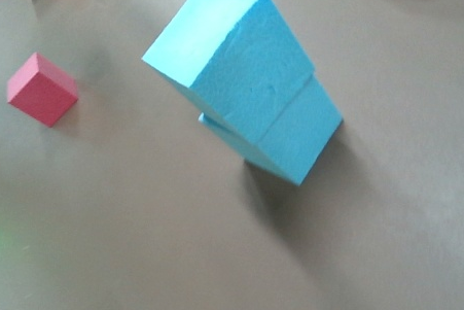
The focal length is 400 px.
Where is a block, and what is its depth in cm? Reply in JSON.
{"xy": [42, 89], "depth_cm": 52.0}
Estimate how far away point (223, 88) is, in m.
0.212
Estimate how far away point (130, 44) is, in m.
0.536
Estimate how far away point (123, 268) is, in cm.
34.9
